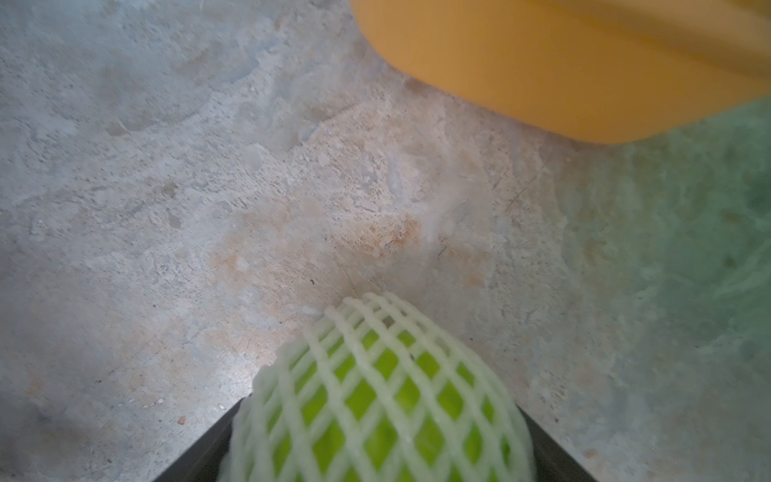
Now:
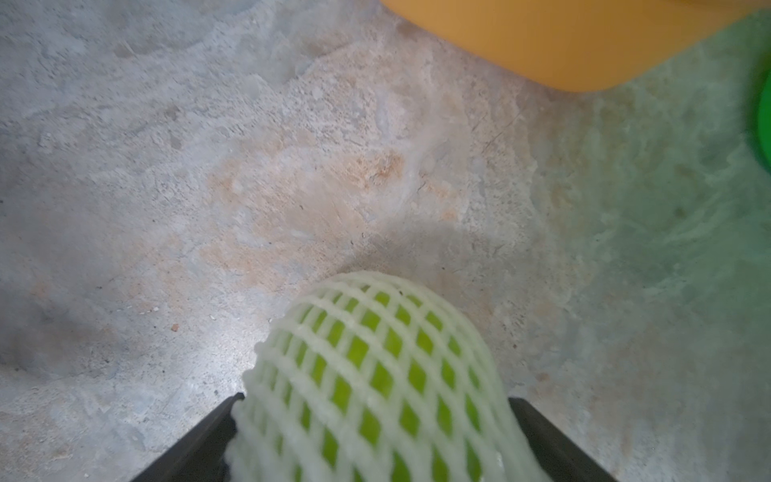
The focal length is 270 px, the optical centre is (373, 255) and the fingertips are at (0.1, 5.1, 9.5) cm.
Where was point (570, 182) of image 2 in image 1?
[604, 237]
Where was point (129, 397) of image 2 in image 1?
out of view
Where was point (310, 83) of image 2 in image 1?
[315, 149]
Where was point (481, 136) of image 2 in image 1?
[504, 193]
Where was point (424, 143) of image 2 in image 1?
[441, 205]
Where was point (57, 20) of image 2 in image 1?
[46, 102]
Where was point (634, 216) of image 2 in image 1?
[678, 269]
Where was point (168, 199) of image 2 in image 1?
[169, 281]
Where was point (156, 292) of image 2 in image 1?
[159, 382]
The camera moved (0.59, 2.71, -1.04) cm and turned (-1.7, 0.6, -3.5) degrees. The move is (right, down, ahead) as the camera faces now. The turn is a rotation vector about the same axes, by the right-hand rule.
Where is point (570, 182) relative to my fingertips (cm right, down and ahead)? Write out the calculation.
Same point in image 1: (604, 237)
Lens distortion: small
With the camera's turn undone = (604, 237) rotated by (1.7, -0.6, 3.5) degrees = (600, 243)
Parallax in y = 243 - 182 = 61 px
Pixels from centre = 243 - 255 = -12 px
Depth = (focal length * move down - pixels from centre * move ahead) / parallax = (270 * 2.71 - (-12) * (-1.04)) / 61 = (731.7 - 12.48) / 61 = 719.22 / 61 = 11.8 cm
Right of the camera ≈ 8.6 cm
Down from the camera ≈ -3.0 cm
From the fingertips = (right, down, depth) - fingertips = (8.6, -3.0, 11.8) - (0.1, 5.1, 9.5) = (8.5, -8.1, 2.3) cm
If I closed now, would that point be between the fingertips? no
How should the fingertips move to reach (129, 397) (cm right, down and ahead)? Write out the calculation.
Same point in image 1: out of view, so can't triangulate
Depth ≈ 13.3 cm
Right of the camera ≈ -12.1 cm
Down from the camera ≈ 6.5 cm
From the fingertips = (right, down, depth) - fingertips = (-12.1, 6.5, 13.3) - (0.1, 5.1, 9.5) = (-12.2, 1.4, 3.8) cm
If I closed now, would that point be between the fingertips? no
